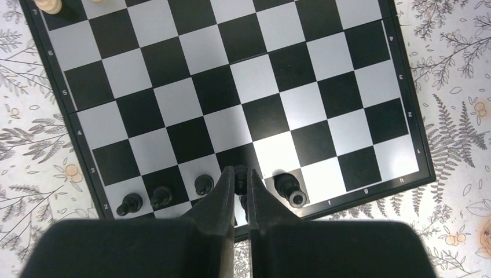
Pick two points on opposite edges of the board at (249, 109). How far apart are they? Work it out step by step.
True size ≈ 29.0 cm
Opposite edges: (61, 109), (418, 109)
Size in the image = 418 − 61 = 357 px
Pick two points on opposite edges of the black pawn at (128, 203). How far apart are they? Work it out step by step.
True size ≈ 2.0 cm
Opposite edges: (117, 207), (142, 200)
Size in the image = √((142 − 117)² + (207 − 200)²) = 26 px
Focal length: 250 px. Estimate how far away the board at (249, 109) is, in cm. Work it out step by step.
Depth = focal length × true size ÷ size in the image = 250 × 29.0 ÷ 357 = 20.3 cm
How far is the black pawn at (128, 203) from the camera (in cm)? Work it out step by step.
Depth = focal length × true size ÷ size in the image = 250 × 2.0 ÷ 26 = 19.2 cm
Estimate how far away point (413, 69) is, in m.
0.218
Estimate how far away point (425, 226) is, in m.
0.230
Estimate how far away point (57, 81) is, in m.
0.195
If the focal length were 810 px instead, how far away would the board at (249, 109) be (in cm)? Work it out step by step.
Depth = focal length × true size ÷ size in the image = 810 × 29.0 ÷ 357 = 65.8 cm
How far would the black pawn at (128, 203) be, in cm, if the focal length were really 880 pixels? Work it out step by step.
Depth = focal length × true size ÷ size in the image = 880 × 2.0 ÷ 26 = 67.7 cm
